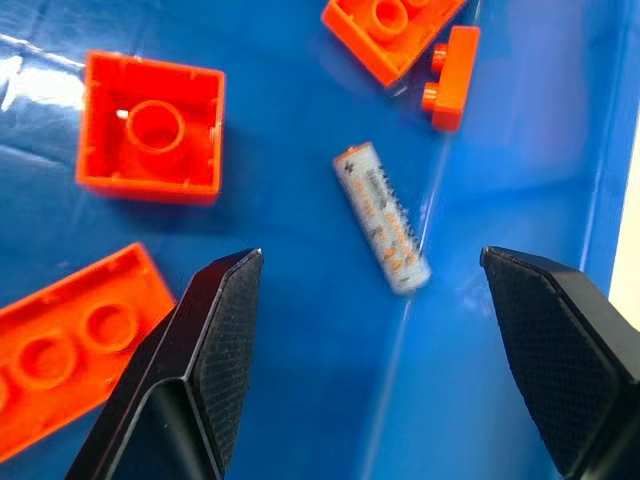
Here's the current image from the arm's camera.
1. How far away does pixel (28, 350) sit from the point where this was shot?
0.093 metres.
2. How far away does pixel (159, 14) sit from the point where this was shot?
0.127 metres.
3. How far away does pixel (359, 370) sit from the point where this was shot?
0.132 metres.
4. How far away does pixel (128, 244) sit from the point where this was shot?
0.112 metres.
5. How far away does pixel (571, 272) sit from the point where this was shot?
0.077 metres.
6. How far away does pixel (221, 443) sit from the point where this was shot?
0.067 metres.
